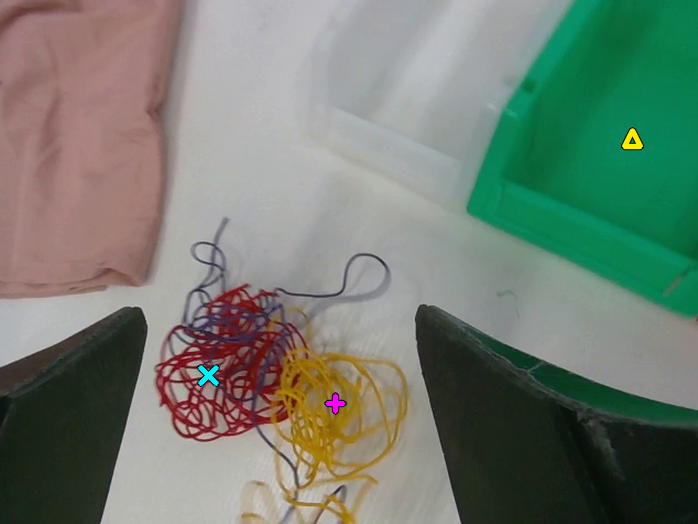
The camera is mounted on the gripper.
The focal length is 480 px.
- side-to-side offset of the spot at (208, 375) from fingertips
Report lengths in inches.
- left: 2.0 inches
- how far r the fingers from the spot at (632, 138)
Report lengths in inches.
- approx. 10.3 inches
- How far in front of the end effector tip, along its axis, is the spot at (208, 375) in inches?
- approx. 2.9 inches
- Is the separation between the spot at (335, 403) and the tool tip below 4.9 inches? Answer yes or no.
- no
